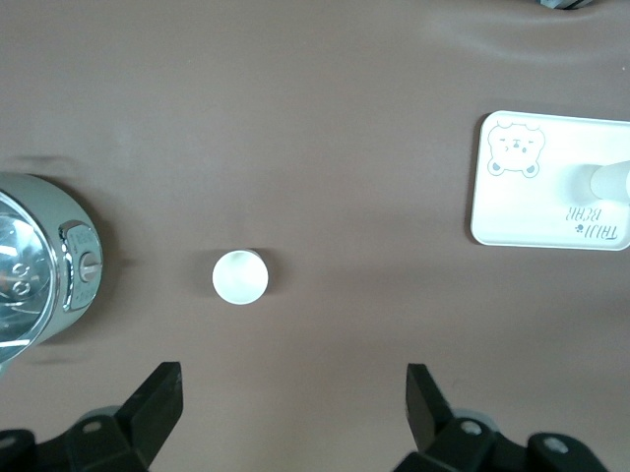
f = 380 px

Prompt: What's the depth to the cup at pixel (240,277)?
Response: It's roughly 53.9 cm from the lens.

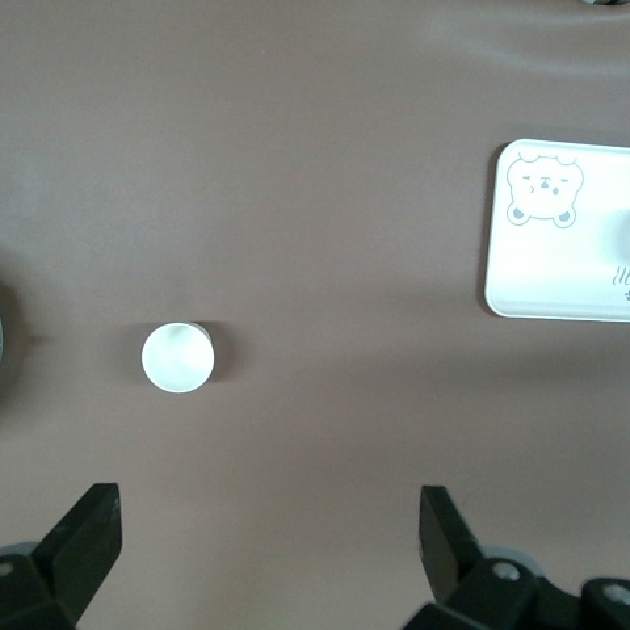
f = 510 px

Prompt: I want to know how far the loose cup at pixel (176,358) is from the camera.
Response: Close to 55.3 cm.

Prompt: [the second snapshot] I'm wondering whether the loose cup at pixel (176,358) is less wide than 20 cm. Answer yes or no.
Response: yes

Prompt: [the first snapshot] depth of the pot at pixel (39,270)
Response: Roughly 51.8 cm from the viewpoint.

